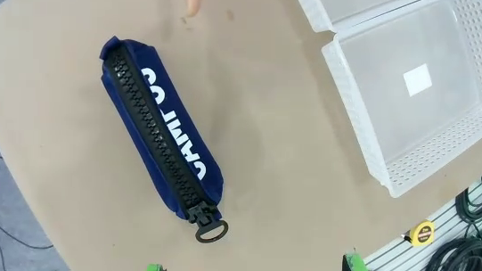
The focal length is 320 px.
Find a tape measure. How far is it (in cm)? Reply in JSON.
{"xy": [421, 236], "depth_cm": 60.0}
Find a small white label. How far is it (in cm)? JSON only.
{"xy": [417, 78], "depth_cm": 41.2}
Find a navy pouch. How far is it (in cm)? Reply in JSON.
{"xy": [185, 174], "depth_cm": 31.9}
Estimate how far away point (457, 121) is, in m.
0.424
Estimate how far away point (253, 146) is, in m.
0.415
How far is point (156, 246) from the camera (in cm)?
43.3
